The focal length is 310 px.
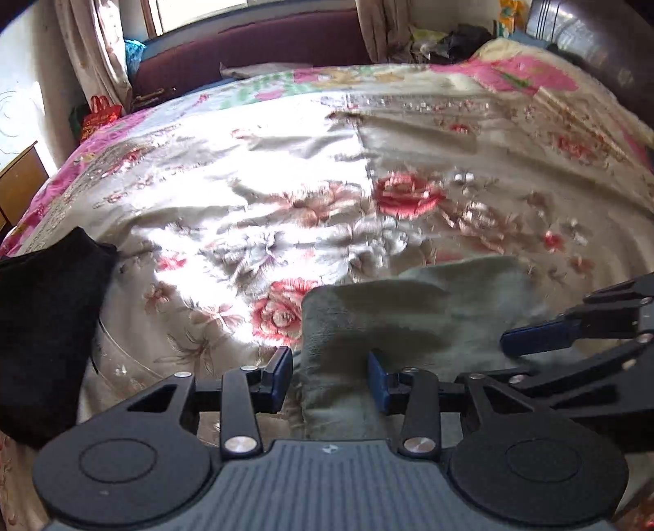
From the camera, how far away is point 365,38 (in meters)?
1.476

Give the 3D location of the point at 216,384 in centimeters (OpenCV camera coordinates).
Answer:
(-3.8, 3.4, 9.4)

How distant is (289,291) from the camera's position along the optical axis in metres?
0.245

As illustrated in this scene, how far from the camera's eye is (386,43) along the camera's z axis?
153.6cm

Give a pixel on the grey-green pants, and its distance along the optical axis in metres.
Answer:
(413, 319), 0.184 metres

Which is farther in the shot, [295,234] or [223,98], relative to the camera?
[223,98]

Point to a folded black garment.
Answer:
(45, 327)

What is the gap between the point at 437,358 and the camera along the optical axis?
0.173 meters

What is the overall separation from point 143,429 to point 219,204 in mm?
337

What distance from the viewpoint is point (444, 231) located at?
288mm

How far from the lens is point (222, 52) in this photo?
1464 mm

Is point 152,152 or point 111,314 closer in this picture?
point 111,314

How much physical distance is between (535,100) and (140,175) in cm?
92.3

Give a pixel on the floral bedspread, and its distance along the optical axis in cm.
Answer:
(286, 196), 35.0 cm

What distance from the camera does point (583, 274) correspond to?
232 millimetres

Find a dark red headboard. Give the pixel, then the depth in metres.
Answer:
(254, 53), 1.501 metres

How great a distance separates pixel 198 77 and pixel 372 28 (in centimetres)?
118.3

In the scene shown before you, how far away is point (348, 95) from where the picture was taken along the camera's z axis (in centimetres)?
61.5

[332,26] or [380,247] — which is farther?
[332,26]

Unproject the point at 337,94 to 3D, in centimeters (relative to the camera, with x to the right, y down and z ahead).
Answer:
(2.1, -44.9, 62.8)

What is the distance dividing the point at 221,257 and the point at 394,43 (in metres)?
2.075
